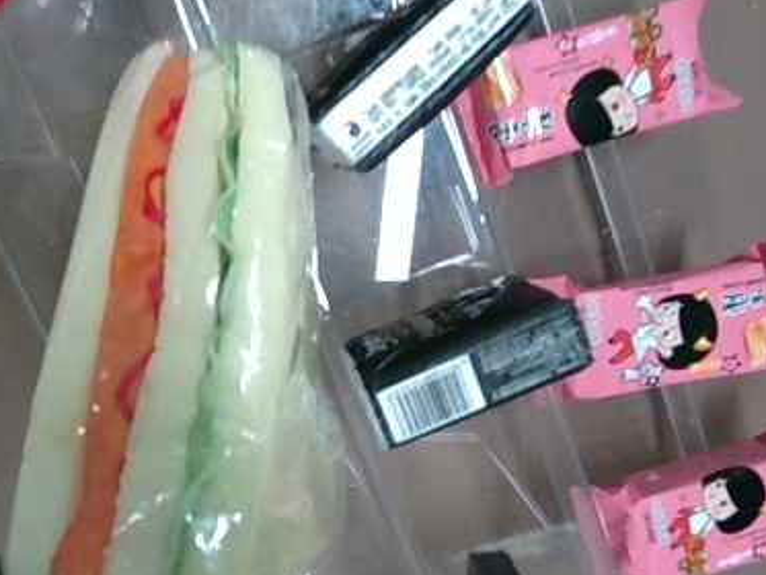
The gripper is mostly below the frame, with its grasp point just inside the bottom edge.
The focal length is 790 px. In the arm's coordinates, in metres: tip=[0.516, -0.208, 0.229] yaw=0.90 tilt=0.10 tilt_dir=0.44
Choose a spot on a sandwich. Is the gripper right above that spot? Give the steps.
Sandwich: at (173, 370)
Spot straight below the gripper: (242, 560)
Error right in the picture ~ -0.012 m
Error up in the picture ~ 0.036 m
Picture right, in the arm's axes = (cos(yaw), sin(yaw)) = (cos(0.90), sin(0.90)) = (0.622, 0.783)
Picture up, in the arm's axes = (-sin(yaw), cos(yaw)) = (-0.783, 0.622)
Move = error right * picture right + error up * picture up = -0.012 * (0.622, 0.783) + 0.036 * (-0.783, 0.622) = (-0.036, 0.013) m
New position = tip + move = (0.516, -0.208) + (-0.036, 0.013) = (0.480, -0.195) m
Distance to move = sqrt((-0.036)**2 + 0.013**2) = 0.038 m
Lined up (within 0.02 m)? 0.038 >= 0.02, so no
